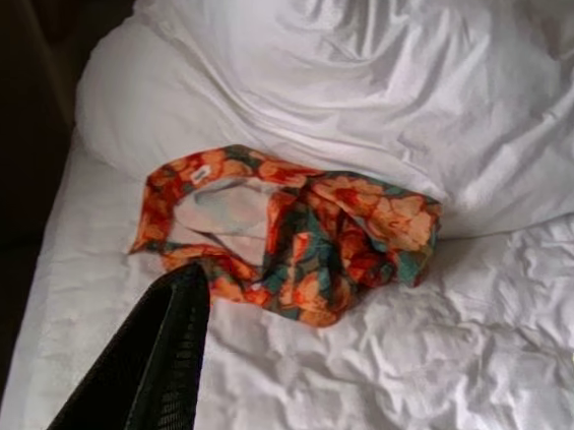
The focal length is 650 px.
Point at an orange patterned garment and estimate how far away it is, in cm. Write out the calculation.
Location: (349, 226)
Opposite edges: (263, 307), (304, 166)
Size in pixels = sqrt((304 - 263)^2 + (307 - 166)^2) = 147 px
Real size: about 20.7 cm
Distance = focal length * real size / size in pixels = 650 * 20.7 / 147 = 91.5 cm
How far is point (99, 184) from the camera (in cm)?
112.5
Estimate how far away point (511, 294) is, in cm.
87.4
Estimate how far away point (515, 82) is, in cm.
88.5
